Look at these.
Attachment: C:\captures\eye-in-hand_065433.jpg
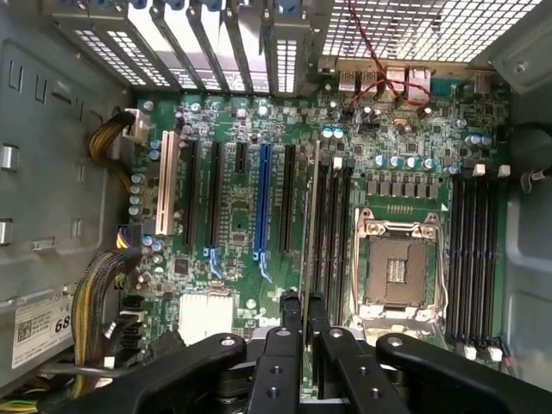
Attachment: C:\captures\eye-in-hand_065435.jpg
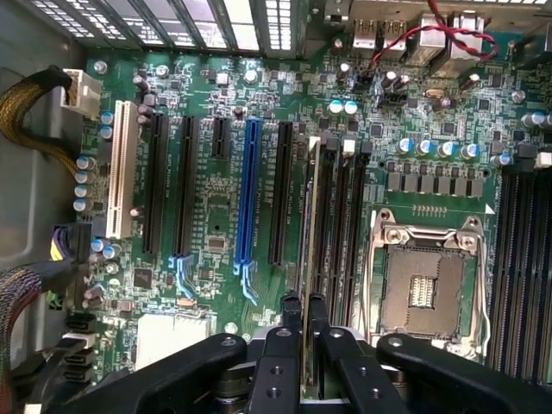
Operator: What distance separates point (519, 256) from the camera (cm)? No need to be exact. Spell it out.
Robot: Twenty-one centimetres.
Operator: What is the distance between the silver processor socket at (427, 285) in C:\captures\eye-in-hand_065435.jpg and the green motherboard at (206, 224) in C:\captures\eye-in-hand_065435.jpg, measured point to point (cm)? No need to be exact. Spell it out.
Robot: Fifteen centimetres.
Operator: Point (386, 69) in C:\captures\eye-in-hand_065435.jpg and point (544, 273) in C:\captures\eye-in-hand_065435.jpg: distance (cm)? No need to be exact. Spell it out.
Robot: Sixteen centimetres.
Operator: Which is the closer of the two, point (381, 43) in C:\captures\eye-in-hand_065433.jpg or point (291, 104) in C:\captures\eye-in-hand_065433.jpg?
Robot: Point (381, 43) in C:\captures\eye-in-hand_065433.jpg.
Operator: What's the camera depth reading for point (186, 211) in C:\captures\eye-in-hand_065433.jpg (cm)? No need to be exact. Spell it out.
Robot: Twenty-eight centimetres.
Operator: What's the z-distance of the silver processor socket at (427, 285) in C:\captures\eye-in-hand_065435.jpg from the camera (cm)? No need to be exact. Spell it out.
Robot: Twenty-two centimetres.
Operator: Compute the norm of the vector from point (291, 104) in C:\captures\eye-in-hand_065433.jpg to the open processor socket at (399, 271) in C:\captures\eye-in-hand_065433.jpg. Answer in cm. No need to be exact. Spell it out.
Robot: Seventeen centimetres.
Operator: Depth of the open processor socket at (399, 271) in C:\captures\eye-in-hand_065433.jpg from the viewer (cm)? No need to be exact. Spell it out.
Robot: Twenty-nine centimetres.
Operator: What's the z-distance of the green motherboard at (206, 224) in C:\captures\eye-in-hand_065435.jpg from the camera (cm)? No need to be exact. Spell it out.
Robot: Twenty-two centimetres.
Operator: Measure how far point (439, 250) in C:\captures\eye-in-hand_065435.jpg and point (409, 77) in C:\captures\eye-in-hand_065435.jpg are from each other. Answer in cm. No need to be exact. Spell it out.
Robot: Eleven centimetres.
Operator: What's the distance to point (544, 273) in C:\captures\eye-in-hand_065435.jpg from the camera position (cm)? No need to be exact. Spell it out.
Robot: Twenty-one centimetres.
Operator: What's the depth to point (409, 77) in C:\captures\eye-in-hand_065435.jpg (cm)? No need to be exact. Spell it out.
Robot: Twenty centimetres.
